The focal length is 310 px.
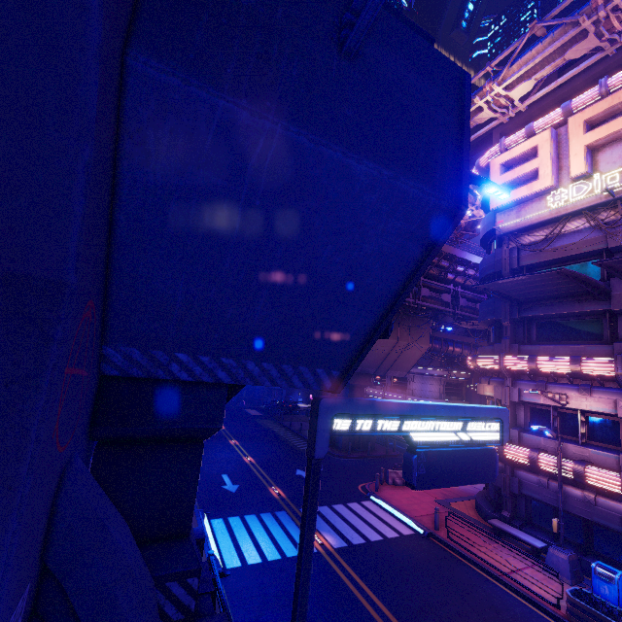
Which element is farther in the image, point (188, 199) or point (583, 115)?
point (583, 115)

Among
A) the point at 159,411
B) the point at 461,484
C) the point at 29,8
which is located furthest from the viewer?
the point at 461,484

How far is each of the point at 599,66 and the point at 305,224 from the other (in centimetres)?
2440

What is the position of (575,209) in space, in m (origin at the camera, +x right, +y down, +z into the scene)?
(13.11, -5.03, 15.40)

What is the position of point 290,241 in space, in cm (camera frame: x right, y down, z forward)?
(-32, -108, 484)

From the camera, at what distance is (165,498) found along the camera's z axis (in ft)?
20.7

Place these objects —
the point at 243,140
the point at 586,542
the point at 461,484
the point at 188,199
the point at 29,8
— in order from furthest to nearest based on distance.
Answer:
the point at 586,542
the point at 461,484
the point at 188,199
the point at 243,140
the point at 29,8

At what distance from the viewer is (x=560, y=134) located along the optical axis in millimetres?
16562

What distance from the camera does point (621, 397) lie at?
13.5 meters

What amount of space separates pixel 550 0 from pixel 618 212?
10856cm

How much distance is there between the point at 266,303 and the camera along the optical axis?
5.48 meters

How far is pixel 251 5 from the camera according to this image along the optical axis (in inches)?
150

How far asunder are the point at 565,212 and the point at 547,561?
53.5 feet

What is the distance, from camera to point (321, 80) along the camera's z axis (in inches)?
164

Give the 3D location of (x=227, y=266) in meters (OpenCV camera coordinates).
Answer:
(-1.29, -0.69, 4.84)

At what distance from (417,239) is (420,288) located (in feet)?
77.8

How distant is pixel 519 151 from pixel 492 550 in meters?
21.0

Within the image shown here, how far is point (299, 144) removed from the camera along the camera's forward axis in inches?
158

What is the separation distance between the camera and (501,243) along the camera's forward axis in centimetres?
2012

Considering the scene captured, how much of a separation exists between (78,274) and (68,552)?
138 inches

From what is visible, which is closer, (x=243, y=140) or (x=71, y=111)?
(x=71, y=111)

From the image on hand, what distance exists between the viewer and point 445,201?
16.7ft

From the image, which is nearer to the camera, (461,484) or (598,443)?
(461,484)
